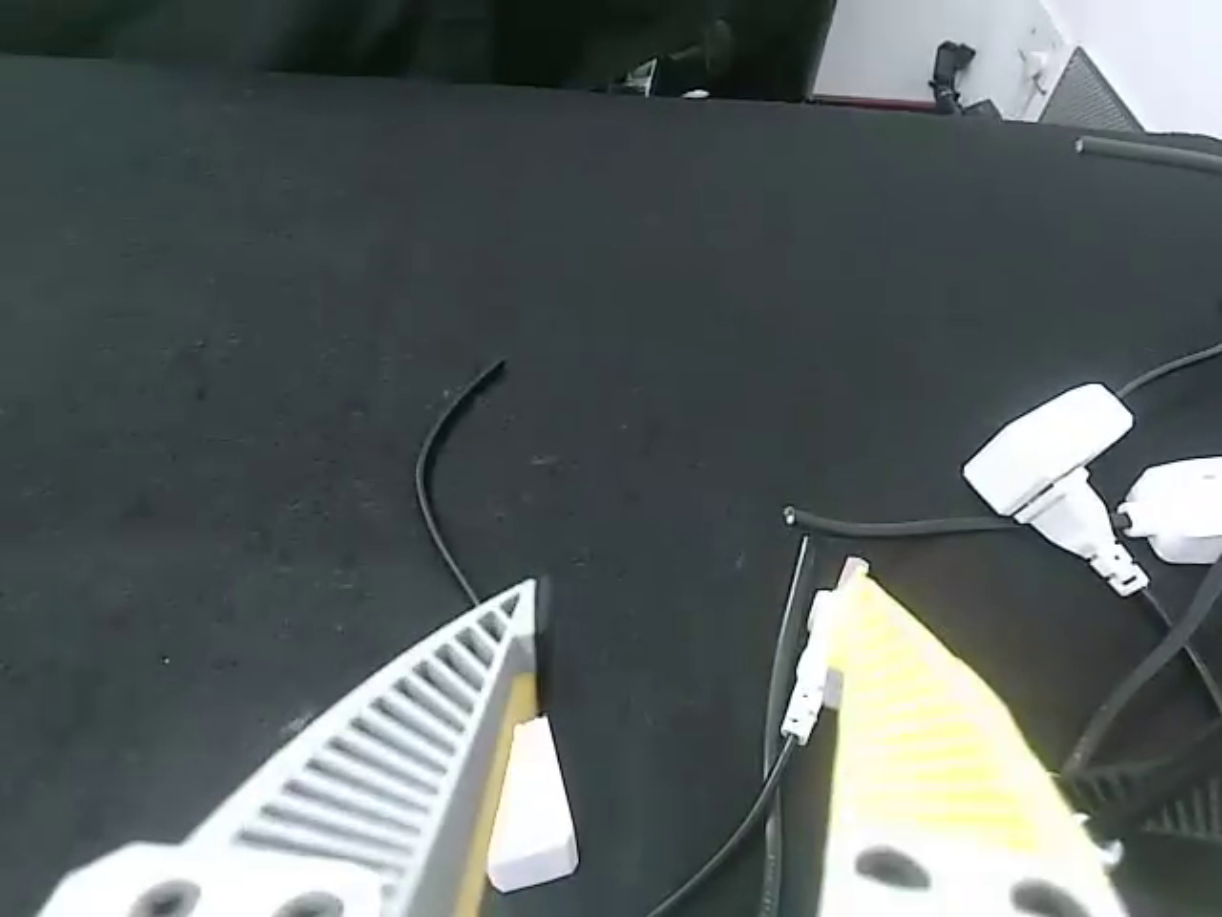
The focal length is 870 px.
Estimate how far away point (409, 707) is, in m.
0.098
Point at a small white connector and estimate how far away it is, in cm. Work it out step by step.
Location: (1173, 505)
Endpoints: (1170, 465), (1170, 562)
Size in pixels = 562 - 465 = 97 px
Physical size ≈ 3.1 cm
Depth = focal length * physical size / size in pixels = 870 * 3.1 / 97 = 27.8 cm
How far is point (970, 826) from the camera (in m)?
0.082
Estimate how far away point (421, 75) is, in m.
0.441
